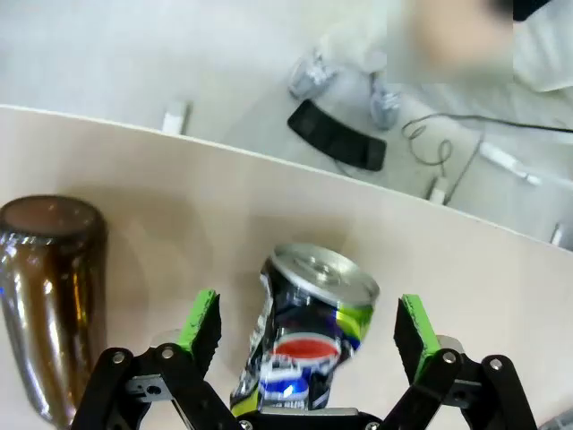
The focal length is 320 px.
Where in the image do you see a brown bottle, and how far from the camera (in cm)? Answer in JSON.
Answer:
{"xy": [50, 296], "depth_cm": 9.4}

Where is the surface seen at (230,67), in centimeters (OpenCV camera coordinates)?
(-16.2, -44.0, 86.3)

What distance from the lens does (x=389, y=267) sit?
17.4 cm

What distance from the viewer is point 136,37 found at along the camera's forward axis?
0.765 m

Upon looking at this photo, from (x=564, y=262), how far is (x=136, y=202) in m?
0.334

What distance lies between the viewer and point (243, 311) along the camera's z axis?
166 millimetres

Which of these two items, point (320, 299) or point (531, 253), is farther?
point (531, 253)

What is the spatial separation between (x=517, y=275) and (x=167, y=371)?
0.242 metres

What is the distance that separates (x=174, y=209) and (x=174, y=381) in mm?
82

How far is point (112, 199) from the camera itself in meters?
0.137

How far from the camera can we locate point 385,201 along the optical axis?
16.3 centimetres

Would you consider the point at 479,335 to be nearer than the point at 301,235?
No

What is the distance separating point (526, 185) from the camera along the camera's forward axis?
1239mm

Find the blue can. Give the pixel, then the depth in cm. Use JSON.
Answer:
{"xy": [305, 334], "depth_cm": 13.0}

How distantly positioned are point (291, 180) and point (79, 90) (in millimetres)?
939

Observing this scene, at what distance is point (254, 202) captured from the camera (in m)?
0.149

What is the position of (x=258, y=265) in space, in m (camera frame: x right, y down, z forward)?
(-0.014, 0.023, 0.160)

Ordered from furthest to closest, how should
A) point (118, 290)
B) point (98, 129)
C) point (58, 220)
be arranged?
point (118, 290) → point (98, 129) → point (58, 220)

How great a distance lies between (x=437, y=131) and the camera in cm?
106.9
